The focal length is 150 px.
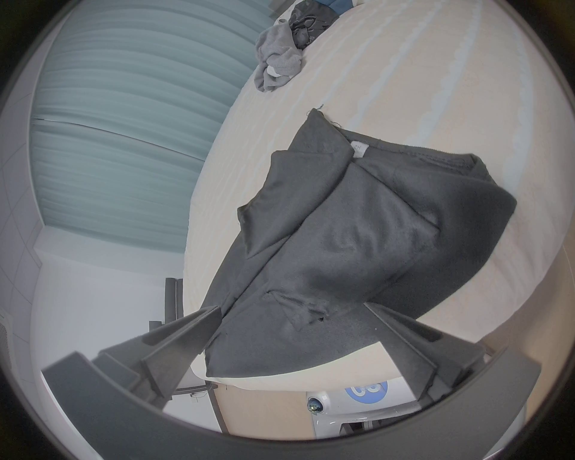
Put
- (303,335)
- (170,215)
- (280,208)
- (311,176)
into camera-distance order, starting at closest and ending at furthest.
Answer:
1. (303,335)
2. (311,176)
3. (280,208)
4. (170,215)

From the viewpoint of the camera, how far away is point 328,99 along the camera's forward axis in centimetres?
17.5

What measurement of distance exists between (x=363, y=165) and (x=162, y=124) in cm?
174.1

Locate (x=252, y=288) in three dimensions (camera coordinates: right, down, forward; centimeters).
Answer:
(-4.8, 8.2, 20.9)

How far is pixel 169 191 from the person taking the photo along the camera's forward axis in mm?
1481

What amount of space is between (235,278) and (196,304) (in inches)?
16.37

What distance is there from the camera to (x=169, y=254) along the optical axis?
6.873 feet

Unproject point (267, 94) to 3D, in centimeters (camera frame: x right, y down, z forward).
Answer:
(-5.8, -40.0, 36.6)

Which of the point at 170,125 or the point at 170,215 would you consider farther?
the point at 170,215

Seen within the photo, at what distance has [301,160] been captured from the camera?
171 millimetres

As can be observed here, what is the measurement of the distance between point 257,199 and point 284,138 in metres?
0.113

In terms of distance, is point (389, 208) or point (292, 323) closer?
point (389, 208)

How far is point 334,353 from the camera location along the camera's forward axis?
10.5 centimetres

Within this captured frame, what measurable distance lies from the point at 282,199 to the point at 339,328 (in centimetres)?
14.9

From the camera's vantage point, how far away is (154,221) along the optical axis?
164.6cm

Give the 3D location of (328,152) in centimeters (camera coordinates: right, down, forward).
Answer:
(4.3, -7.9, 14.5)

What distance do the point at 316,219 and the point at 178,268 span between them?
263.2 centimetres

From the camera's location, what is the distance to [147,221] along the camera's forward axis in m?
1.593

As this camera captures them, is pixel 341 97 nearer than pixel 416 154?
No

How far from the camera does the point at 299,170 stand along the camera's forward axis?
0.564 feet

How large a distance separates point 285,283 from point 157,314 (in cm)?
260.5

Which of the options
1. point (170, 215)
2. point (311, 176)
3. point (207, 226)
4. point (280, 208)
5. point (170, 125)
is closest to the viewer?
point (311, 176)

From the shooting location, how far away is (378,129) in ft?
0.389
